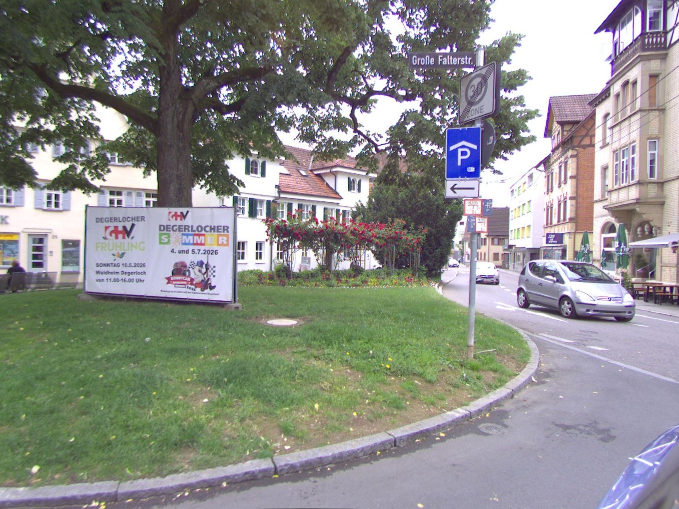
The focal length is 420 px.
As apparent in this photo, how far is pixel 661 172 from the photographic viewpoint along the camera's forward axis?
20846 mm

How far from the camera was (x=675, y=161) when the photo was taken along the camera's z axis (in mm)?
20220

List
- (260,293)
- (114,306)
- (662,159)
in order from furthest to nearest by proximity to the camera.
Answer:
(662,159)
(260,293)
(114,306)

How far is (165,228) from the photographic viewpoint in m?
8.23

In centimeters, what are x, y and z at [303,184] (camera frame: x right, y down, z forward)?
(-263, -480, 2996)

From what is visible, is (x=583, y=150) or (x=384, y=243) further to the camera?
(x=583, y=150)

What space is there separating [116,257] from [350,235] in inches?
453

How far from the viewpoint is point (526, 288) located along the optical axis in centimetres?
1418

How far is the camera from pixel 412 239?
22415mm

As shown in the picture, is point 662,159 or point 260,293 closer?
point 260,293

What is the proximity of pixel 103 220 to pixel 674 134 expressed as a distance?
78.0 ft

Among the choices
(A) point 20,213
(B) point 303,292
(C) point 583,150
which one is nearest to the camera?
(B) point 303,292

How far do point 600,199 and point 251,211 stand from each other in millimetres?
22832

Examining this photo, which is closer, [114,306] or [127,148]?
[114,306]

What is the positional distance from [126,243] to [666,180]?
2335cm

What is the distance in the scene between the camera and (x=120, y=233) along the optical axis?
27.7 ft

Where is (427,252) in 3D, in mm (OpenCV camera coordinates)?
(4817, -100, 23697)

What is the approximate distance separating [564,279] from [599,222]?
19979mm

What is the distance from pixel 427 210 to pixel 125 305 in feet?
61.2

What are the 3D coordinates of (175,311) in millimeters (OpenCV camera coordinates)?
(-2847, 958, 7134)

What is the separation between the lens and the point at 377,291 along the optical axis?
13.3 meters

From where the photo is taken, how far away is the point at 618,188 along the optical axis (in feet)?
76.7

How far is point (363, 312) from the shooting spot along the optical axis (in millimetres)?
7985
